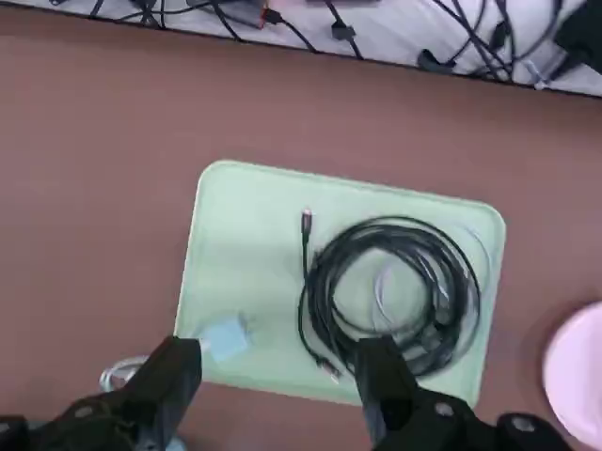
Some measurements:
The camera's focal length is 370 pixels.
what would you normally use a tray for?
holding or carrying things
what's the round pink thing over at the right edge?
it looks like a pink plate or shallow dish, partly cut off by the edge of the photo.
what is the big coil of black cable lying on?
the coil of black cable is lying on the pale green tray.
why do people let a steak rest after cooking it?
resting lets the juices settle back into the meat so fewer run out when you cut it.
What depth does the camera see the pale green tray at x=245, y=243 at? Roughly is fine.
44 centimeters
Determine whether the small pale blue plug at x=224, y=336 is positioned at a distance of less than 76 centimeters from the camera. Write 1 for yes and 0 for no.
1
